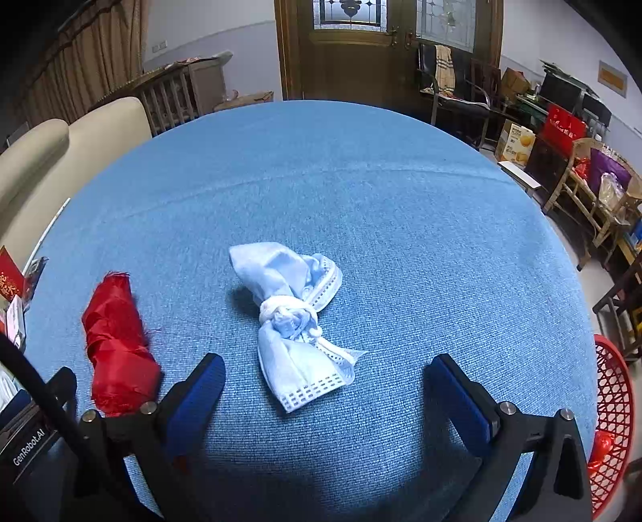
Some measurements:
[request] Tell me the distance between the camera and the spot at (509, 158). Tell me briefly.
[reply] Around 150.8cm.
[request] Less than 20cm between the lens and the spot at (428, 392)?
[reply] yes
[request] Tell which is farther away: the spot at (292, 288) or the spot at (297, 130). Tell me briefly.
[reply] The spot at (297, 130) is farther.
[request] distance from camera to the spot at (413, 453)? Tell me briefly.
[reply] 8.6cm, roughly.
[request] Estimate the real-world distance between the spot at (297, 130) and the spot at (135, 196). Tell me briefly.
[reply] About 23.9cm apart.
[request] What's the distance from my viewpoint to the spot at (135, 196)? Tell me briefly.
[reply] I'd estimate 23.2cm.
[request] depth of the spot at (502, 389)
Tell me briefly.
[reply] Maybe 9.7cm.
